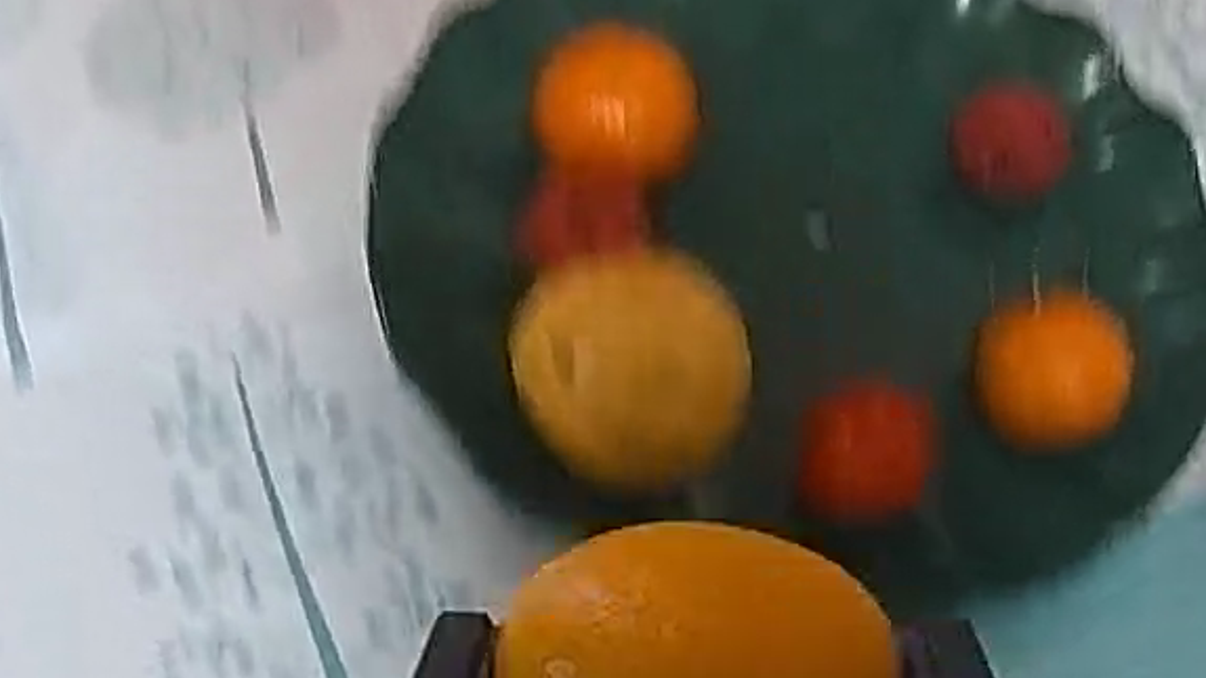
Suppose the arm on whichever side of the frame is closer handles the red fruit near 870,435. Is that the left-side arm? No.
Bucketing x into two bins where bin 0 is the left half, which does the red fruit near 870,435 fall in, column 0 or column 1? Column 1.
